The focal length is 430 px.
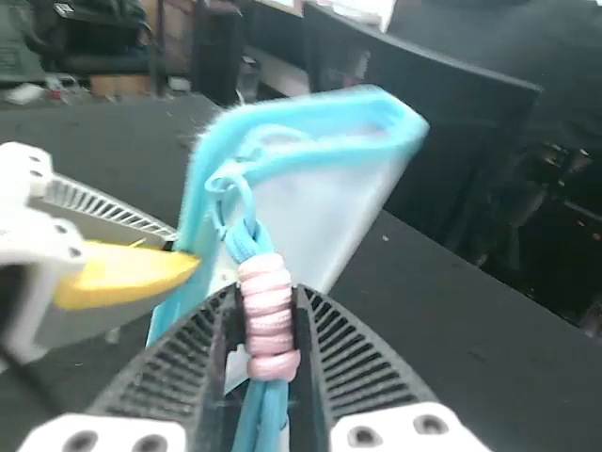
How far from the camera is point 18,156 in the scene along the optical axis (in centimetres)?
14.6

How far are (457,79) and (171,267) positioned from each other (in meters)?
0.61

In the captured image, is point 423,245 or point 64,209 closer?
point 64,209

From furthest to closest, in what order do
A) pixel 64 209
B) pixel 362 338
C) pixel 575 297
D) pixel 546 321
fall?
pixel 575 297
pixel 546 321
pixel 64 209
pixel 362 338

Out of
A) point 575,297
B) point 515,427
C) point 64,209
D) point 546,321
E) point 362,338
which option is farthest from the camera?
point 575,297

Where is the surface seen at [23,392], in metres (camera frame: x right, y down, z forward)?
(-0.173, 0.108, 0.271)

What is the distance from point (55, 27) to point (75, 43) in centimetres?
8.6

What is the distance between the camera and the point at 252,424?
0.13m

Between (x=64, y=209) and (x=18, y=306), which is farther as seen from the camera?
(x=64, y=209)

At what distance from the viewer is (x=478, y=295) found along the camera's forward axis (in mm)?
447

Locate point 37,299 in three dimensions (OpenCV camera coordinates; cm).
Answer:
(-6.9, 2.1, 11.4)

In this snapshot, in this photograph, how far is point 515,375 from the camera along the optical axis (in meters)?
0.37

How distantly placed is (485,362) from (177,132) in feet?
1.57

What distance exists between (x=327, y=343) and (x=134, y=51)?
2087 millimetres

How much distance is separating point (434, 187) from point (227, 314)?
68.7cm

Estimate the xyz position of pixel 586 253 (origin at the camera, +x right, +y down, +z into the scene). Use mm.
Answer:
(883, 97, 1298)

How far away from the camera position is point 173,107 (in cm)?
67.6

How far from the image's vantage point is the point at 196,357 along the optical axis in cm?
9.4

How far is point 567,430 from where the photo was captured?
333 mm

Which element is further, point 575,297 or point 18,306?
point 575,297

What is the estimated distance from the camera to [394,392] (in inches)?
3.34

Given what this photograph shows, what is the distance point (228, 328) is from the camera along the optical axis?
0.371ft

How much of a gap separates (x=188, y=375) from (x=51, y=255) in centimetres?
5.3
